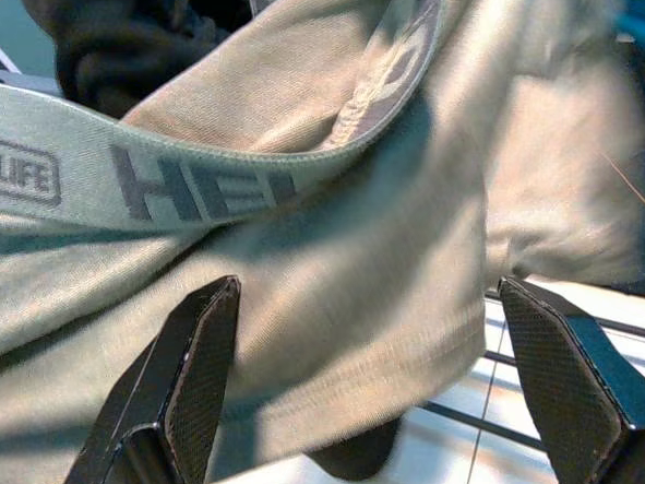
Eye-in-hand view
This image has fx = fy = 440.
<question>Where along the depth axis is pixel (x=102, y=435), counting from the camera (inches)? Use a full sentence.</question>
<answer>Seen from the camera, pixel (x=102, y=435) lies at a depth of 2.7 inches.</answer>
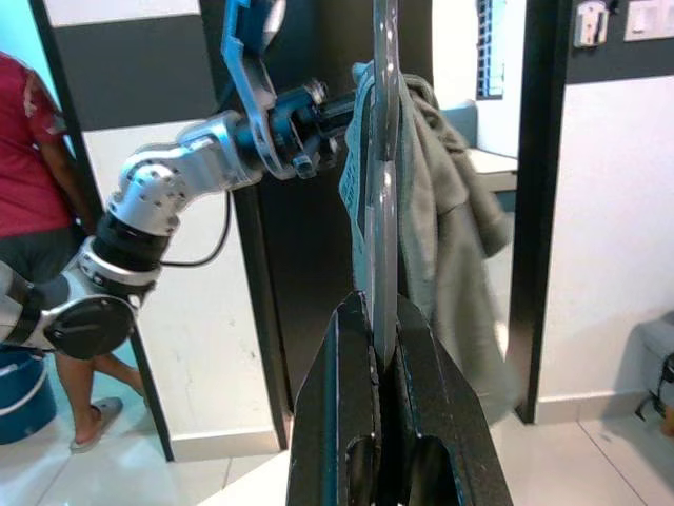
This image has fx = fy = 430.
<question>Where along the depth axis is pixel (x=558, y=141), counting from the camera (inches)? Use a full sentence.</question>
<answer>Seen from the camera, pixel (x=558, y=141) lies at a depth of 38.3 inches.</answer>
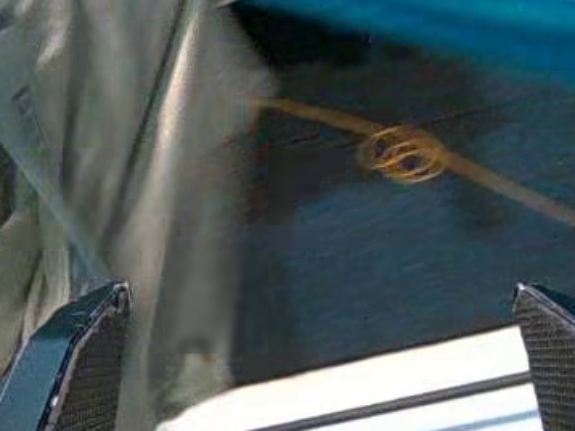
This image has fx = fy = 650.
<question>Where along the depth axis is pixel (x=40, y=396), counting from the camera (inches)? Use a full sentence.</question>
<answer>Seen from the camera, pixel (x=40, y=396) lies at a depth of 3.1 inches.</answer>
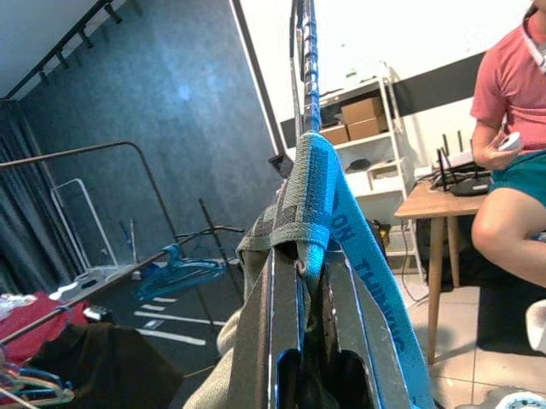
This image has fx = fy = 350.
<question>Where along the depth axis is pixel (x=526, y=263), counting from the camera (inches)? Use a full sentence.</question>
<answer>Seen from the camera, pixel (x=526, y=263) lies at a depth of 36.1 inches.</answer>
